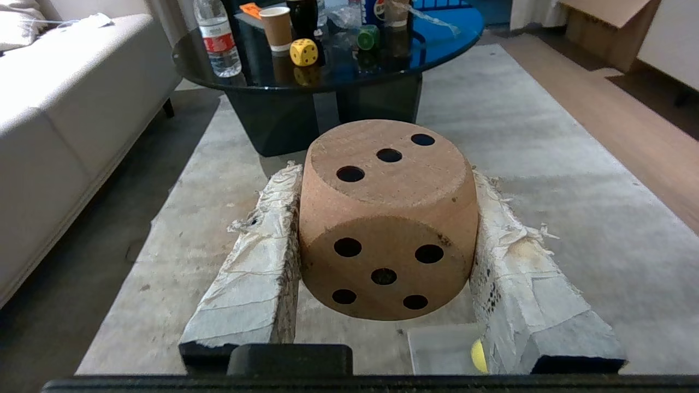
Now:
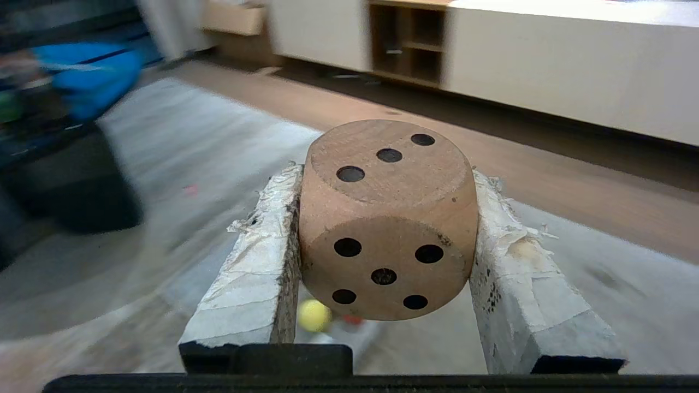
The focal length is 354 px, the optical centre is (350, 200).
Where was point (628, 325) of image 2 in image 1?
[657, 276]
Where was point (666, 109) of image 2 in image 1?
out of view
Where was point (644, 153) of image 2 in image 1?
out of view
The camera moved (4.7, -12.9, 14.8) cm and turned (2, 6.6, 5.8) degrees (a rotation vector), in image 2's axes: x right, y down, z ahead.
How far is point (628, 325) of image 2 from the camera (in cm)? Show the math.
Same point in image 1: (657, 276)
Lens distortion: small
Corrected for the turn = (657, 276) rotated by (-2, -6.6, -5.8) degrees = (599, 255)
Parallax in y = 255 - 325 = -70 px
Pixels from centre = 255 - 200 = 55 px
Depth = (focal length * move down - pixels from centre * move ahead) / parallax = (354 * (-12.9) - 55 * 14.8) / (-70) = (-4566.6 - 814) / (-70) = -5380.6 / (-70) = 76.9 cm
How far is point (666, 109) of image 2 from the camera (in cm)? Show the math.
Same point in image 1: out of view, so can't triangulate
Depth by eye ≈ 99.3 cm
